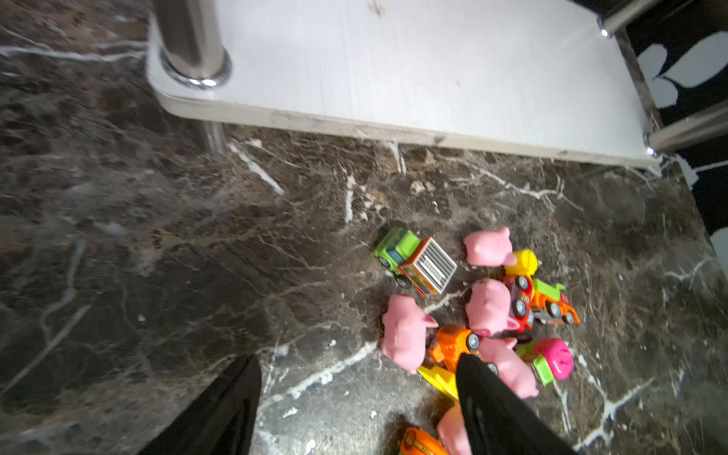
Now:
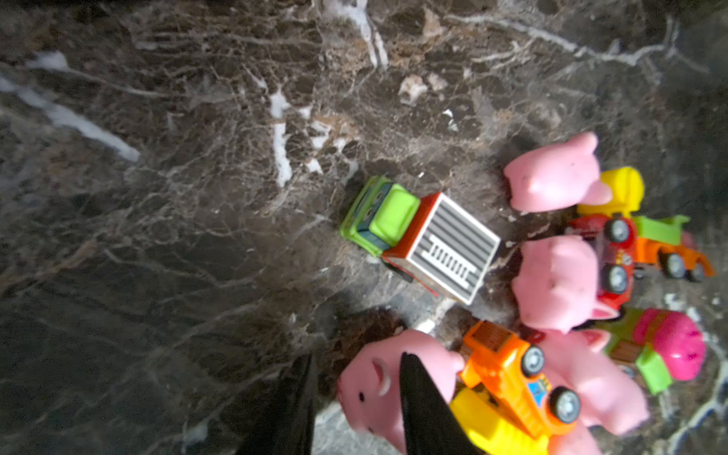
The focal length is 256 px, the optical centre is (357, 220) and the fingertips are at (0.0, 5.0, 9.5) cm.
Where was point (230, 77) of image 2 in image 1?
[330, 164]
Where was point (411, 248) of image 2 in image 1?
[415, 259]
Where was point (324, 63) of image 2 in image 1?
[375, 167]
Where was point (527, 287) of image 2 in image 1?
[473, 307]
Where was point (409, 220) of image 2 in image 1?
[415, 247]
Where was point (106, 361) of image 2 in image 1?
[246, 294]
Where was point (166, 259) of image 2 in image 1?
[285, 247]
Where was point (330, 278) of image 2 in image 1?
[365, 278]
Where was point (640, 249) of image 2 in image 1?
[537, 298]
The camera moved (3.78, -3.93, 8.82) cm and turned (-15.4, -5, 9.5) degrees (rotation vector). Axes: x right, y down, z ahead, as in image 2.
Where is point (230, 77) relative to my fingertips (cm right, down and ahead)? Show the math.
Same point in image 1: (330, 164)
Lens distortion: small
With the camera's turn undone = (330, 164) rotated by (15.4, 5, -9.5) degrees = (335, 91)
Disparity in x = 335 - 230 = 105 px
Pixels from centre = 335 - 357 = -22 px
Depth = (focal length * move right - pixels from centre * move ahead) / disparity = (256 * 3.78 - (-22) * 8.82) / 105 = (967.68 - (-194.04)) / 105 = 1161.72 / 105 = 11.1 cm
Right of the camera: about -5.5 cm
Down from the camera: about -5.9 cm
Offset = (right, down, depth) - fingertips = (-5.5, -5.9, 11.1) - (0.0, 5.0, 9.5) = (-5.5, -10.9, 1.6) cm
Would closing now pinch that exact spot? no
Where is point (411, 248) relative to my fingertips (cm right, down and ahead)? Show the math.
Same point in image 1: (415, 259)
Lens distortion: small
With the camera's turn undone = (415, 259) rotated by (15.4, 5, -9.5) degrees = (439, 178)
Disparity in y = 178 - 248 = -70 px
Pixels from centre = 178 - 220 = -42 px
Depth = (focal length * move down - pixels from centre * move ahead) / disparity = (256 * (-3.93) - (-42) * 8.82) / (-70) = (-1006.08 - (-370.44)) / (-70) = -635.64 / (-70) = 9.1 cm
Right of the camera = (x - centre x) * depth / focal length = (411 - 357) * 9.1 / 256 = 1.9 cm
Down from the camera = (y - centre y) * depth / focal length = (248 - 220) * 9.1 / 256 = 1.0 cm
Offset = (right, down, depth) - fingertips = (1.9, 1.0, 9.1) - (0.0, 5.0, 9.5) = (1.9, -4.0, -0.4) cm
Would closing now pinch that exact spot? no
